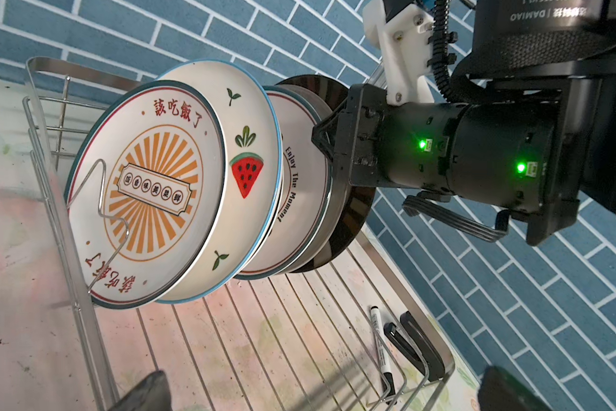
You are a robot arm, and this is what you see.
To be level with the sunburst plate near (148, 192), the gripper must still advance 19.1cm.
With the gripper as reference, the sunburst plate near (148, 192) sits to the left.
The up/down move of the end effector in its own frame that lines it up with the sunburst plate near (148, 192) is 3.2cm down.
